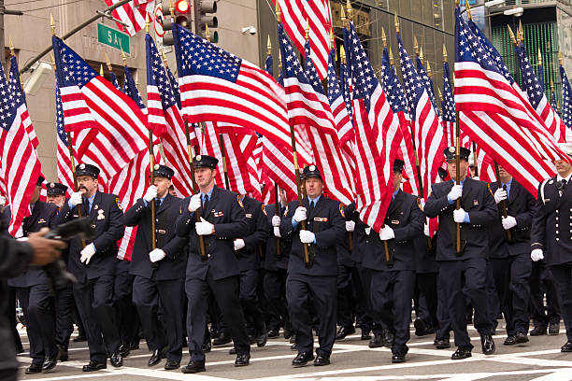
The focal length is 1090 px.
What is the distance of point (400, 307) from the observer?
11.2 m

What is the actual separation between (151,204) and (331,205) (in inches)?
78.1

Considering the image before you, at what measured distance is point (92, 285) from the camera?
12.1 metres

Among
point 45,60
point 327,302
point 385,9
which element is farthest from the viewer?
point 385,9

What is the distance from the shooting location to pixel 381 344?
40.7ft

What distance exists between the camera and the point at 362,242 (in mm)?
12203

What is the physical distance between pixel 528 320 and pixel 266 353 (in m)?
3.00

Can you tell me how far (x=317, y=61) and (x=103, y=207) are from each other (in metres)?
4.48

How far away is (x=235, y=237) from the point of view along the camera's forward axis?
11.3 meters

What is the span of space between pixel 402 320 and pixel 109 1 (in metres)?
16.8

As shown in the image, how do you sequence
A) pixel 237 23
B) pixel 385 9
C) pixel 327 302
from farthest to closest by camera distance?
1. pixel 385 9
2. pixel 237 23
3. pixel 327 302

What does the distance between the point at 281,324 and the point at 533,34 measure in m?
65.4

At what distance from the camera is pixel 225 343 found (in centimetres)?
1406

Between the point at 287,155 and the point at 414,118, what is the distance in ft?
17.1

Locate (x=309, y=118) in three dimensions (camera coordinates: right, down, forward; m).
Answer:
(0.27, -0.81, 12.10)

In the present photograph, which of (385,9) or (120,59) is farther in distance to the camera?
(385,9)

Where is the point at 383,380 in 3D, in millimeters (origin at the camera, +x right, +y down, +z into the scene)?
(846, 1647, 9414)

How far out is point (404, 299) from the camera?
11.3 meters

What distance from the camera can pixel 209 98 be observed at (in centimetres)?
1205

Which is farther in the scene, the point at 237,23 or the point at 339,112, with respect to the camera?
the point at 237,23

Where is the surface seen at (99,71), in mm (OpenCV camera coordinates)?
(-4818, -3079, 28094)

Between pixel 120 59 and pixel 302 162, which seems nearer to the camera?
pixel 302 162

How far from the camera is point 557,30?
251 ft
